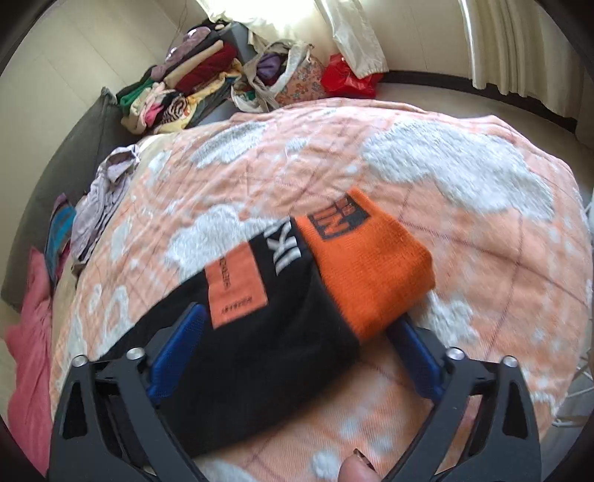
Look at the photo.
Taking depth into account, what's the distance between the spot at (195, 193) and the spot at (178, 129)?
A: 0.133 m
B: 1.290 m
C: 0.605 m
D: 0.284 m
B
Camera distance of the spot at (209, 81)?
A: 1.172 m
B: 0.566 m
A
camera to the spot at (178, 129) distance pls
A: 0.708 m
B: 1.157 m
B
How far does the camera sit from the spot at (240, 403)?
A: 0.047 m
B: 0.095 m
B
